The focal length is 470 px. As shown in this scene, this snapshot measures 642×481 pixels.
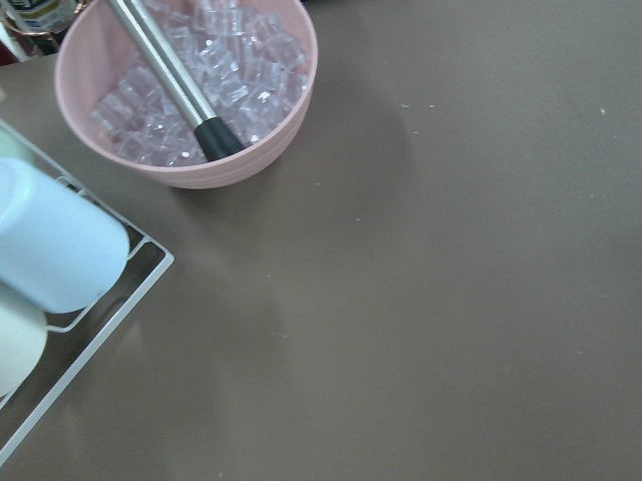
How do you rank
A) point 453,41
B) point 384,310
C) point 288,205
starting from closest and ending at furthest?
point 384,310 → point 288,205 → point 453,41

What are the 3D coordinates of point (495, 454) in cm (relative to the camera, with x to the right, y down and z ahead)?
(12.6, 15.3, 33.7)

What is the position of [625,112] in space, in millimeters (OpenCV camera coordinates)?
(281, -121, 429)

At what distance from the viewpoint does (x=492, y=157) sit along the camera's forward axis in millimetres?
418

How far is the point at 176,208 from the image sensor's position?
16.28 inches

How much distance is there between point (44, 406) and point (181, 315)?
0.121m

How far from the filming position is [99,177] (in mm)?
427

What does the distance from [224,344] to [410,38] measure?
1.130 ft

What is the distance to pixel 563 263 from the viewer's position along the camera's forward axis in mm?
383

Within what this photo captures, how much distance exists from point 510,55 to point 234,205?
30.4cm

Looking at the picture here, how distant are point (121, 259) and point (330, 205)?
17.8cm

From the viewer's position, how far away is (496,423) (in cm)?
34.4

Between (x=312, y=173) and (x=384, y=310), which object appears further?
(x=312, y=173)

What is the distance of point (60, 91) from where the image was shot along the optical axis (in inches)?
13.51

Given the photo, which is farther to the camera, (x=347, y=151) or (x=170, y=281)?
(x=347, y=151)

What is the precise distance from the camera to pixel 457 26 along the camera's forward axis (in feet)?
1.540

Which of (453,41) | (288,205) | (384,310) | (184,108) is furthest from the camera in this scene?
(453,41)

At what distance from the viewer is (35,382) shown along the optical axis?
0.363 metres

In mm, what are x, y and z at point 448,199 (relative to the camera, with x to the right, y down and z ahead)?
(111, -38, 406)

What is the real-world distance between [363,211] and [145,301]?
0.649 ft

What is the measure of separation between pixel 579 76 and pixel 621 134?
0.229 feet

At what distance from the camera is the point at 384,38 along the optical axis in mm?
468

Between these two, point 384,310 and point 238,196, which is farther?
point 238,196
